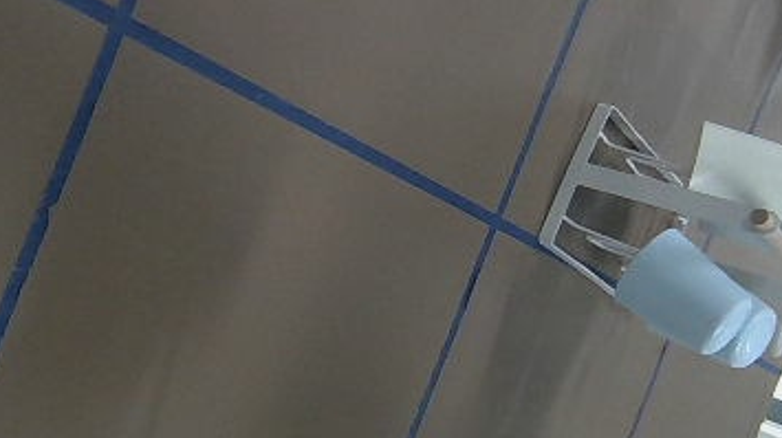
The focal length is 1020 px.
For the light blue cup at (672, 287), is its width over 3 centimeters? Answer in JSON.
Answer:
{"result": true}
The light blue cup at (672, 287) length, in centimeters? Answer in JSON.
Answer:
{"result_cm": 9.9}
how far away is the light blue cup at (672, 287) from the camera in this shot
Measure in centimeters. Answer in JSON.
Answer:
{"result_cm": 79.5}
